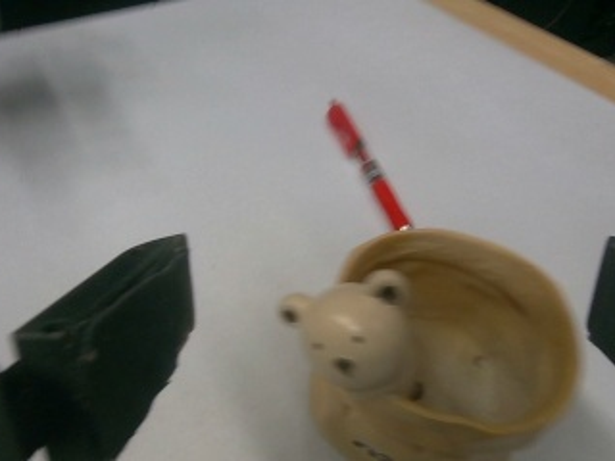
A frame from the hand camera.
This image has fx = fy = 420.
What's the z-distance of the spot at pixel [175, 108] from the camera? 332 millimetres
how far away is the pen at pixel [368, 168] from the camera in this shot 268 millimetres
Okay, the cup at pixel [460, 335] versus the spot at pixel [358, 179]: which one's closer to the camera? The cup at pixel [460, 335]
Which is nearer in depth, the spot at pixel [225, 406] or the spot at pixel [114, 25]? The spot at pixel [225, 406]
